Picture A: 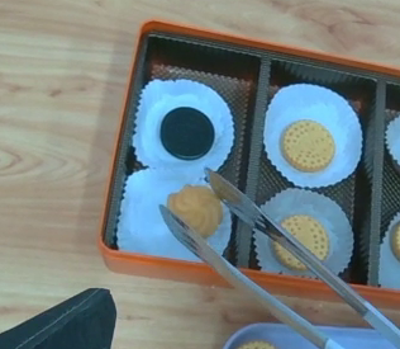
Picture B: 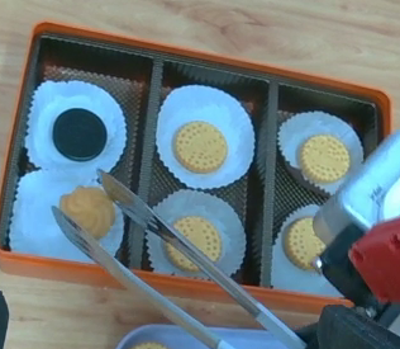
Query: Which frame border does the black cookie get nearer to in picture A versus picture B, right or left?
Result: right
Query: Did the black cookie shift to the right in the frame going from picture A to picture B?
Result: no
